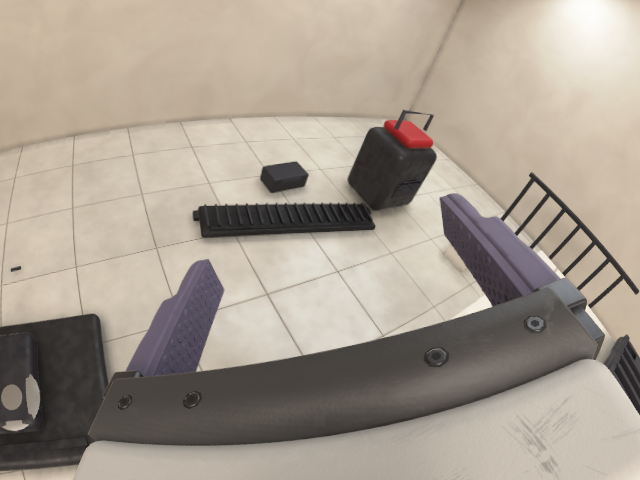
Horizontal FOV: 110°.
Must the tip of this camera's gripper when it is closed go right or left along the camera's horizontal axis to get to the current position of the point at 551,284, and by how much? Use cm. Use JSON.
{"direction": "right", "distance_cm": 5.9}

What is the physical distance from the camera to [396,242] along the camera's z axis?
1684 millimetres

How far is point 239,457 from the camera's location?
4.7 cm

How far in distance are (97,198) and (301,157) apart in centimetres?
118.0

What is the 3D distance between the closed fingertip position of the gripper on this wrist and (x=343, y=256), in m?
1.350

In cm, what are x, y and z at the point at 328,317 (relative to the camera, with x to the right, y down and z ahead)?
(3.2, 29.5, 124.6)

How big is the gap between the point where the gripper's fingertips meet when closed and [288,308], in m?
1.103

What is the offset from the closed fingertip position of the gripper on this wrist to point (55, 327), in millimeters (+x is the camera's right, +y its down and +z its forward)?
(-844, 276, 648)

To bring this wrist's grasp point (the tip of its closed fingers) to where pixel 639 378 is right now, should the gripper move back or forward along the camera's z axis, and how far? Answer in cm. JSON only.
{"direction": "forward", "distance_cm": 18.4}

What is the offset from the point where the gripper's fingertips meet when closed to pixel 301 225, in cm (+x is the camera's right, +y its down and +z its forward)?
(-8.5, -6.8, 133.1)

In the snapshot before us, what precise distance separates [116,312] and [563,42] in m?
3.016

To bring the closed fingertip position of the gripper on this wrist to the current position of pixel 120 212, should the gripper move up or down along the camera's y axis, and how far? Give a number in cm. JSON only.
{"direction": "up", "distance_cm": 12.2}

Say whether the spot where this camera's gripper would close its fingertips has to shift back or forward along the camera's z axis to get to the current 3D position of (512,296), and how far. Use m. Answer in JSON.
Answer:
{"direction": "back", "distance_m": 0.069}

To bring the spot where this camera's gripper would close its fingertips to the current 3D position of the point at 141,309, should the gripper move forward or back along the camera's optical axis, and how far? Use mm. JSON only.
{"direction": "forward", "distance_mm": 866}

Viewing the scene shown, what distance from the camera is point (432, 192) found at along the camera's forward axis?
7.172ft

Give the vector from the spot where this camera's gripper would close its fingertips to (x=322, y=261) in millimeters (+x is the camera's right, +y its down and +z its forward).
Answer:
(8, 90, 1285)

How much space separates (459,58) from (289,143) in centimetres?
170.1

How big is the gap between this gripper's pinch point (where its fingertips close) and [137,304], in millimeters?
1103

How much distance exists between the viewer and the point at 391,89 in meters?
2.635

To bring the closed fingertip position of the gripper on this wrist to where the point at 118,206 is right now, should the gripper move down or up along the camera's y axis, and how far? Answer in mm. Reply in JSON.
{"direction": "up", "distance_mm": 151}
